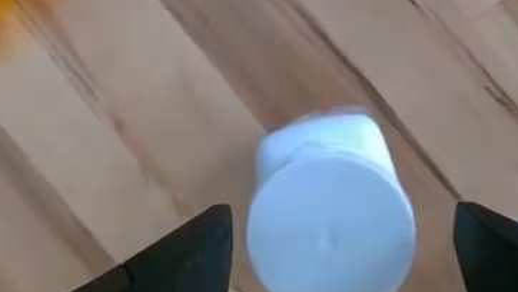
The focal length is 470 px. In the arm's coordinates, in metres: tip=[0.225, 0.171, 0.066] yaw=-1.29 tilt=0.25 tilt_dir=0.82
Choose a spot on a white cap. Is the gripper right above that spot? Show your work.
White cap: pixel (331, 222)
Going straight down, the gripper lands at: (352, 221)
Gap right in the image: about -0.004 m
Gap up in the image: about 0.001 m
Image right, in the arm's axes = (cos(yaw), sin(yaw)) = (cos(-1.29), sin(-1.29)) = (0.277, -0.961)
Image up, in the arm's axes = (-sin(yaw), cos(yaw)) = (0.961, 0.277)
Move = gap right * image right + gap up * image up = -0.004 * (0.277, -0.961) + 0.001 * (0.961, 0.277) = (0.000, 0.004) m
New position = tip + move = (0.225, 0.171) + (0.000, 0.004) = (0.225, 0.175) m
Distance to move = sqrt(0.000^2 + 0.004^2) = 0.004 m
Lined up (within 0.02 m)? 0.004 < 0.02, so yes
